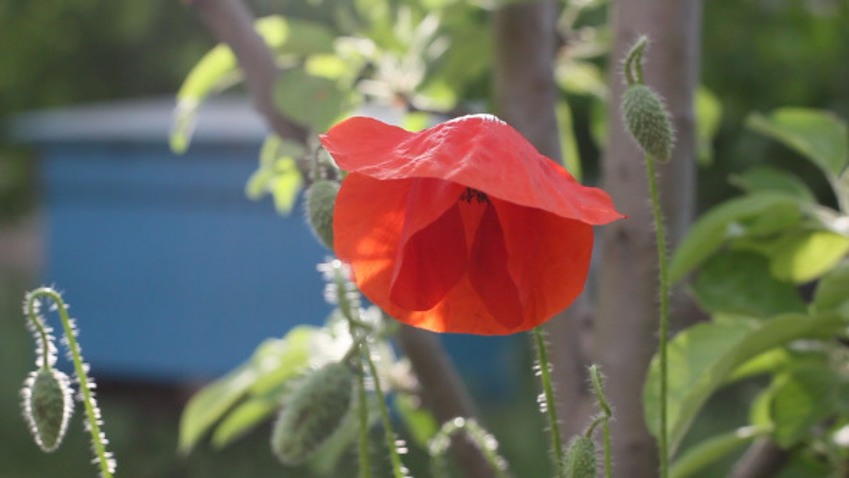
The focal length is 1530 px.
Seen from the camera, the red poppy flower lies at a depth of 37.2cm.
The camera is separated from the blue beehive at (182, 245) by 165.0cm.
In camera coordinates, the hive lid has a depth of 178.7cm.
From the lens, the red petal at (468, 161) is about 33.1cm away.
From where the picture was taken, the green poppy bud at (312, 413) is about 40.5cm away.
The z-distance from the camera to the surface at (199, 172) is 164.0cm.
